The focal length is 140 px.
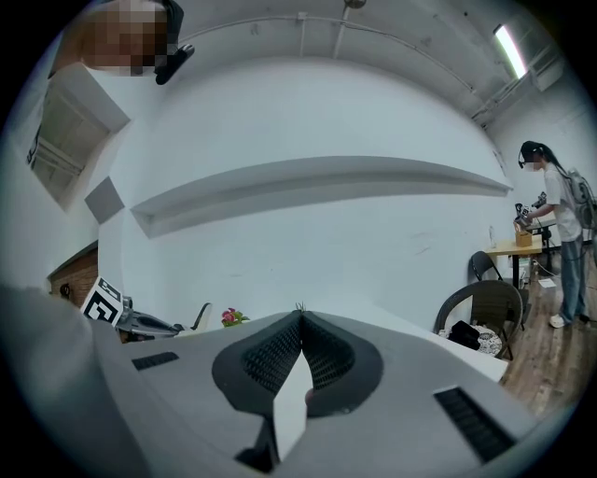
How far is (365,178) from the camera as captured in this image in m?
0.762

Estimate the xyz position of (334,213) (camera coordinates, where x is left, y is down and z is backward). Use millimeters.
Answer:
(-174, -138, -713)

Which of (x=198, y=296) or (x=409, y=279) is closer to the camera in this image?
(x=198, y=296)

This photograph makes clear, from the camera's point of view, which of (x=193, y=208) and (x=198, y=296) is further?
(x=193, y=208)

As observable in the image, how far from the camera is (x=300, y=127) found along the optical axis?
607mm

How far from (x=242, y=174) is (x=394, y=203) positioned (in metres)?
0.857

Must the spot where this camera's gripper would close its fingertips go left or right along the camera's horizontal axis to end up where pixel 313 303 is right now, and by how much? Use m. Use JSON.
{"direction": "right", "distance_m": 0.070}

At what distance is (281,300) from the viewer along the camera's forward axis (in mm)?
633

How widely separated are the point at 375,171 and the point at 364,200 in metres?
0.215

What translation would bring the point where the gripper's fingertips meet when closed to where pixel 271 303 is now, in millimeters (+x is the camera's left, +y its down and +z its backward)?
(129, 249, -521)

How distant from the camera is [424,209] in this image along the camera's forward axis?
776mm

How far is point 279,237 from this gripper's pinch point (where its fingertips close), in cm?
57.8

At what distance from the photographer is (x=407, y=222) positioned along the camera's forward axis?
2.446 ft

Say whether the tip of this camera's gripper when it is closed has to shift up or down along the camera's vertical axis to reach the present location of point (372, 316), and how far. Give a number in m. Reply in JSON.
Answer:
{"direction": "down", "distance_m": 0.290}

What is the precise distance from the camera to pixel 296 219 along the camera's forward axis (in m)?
0.692

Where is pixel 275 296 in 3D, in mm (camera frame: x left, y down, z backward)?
(118, 266, -634)

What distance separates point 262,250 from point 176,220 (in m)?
0.544

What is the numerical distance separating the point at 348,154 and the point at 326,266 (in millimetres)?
548

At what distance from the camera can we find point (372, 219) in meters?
0.726

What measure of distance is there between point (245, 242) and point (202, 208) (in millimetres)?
317

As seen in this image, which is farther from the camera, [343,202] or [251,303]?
[343,202]

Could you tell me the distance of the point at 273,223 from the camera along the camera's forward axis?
68.1 cm

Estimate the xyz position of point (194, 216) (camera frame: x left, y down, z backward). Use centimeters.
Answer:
(57.6, -12.9, -65.6)

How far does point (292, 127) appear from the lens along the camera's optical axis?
23.77 inches

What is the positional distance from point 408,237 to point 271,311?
0.865m
